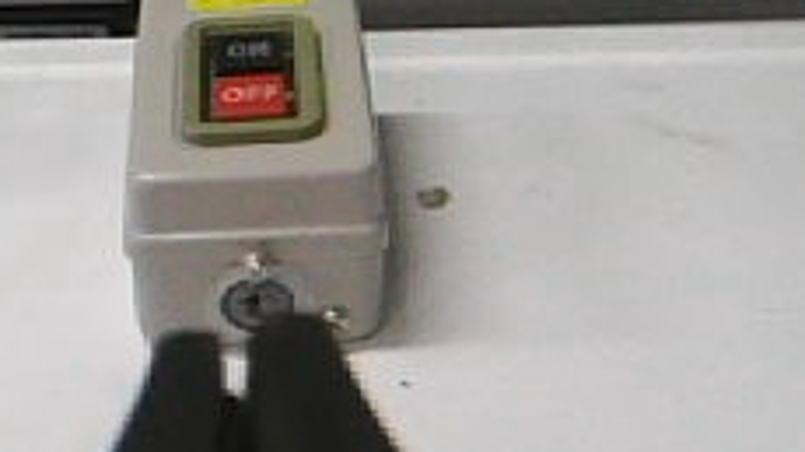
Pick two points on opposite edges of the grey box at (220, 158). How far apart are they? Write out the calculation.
Actual size ≈ 5.8 cm
Endpoints: (128, 161), (384, 153)
Size in the image = √((384 - 128)² + (161 - 153)²) = 256 px
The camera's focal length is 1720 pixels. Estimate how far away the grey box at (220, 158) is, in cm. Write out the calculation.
Distance from the camera = focal length · actual size / size in the image = 1720 · 5.8 / 256 = 39.0 cm
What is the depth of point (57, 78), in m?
0.523
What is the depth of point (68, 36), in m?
0.550
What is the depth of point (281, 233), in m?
0.388
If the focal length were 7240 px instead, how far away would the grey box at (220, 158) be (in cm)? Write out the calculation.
Distance from the camera = focal length · actual size / size in the image = 7240 · 5.8 / 256 = 164.0 cm
